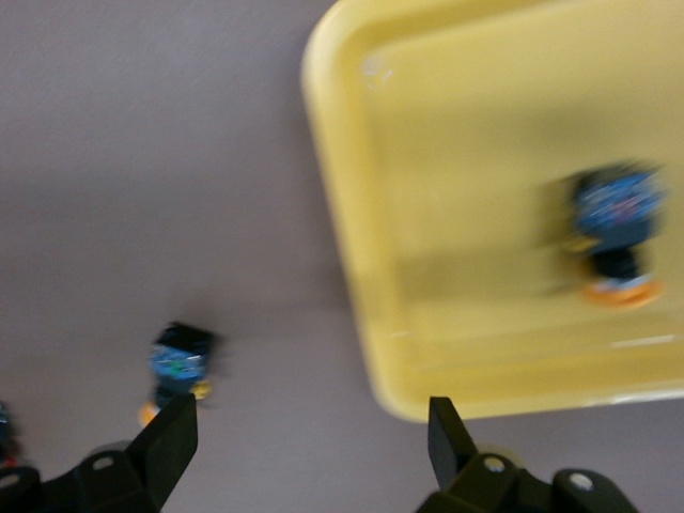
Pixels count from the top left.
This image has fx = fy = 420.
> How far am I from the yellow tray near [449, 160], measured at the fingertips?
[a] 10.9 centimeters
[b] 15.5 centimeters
b
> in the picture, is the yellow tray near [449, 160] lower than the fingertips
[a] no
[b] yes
a
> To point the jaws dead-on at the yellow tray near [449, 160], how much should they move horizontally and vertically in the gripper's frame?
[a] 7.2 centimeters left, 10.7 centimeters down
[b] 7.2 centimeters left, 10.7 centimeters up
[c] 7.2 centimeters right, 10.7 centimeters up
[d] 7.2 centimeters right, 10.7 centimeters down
c
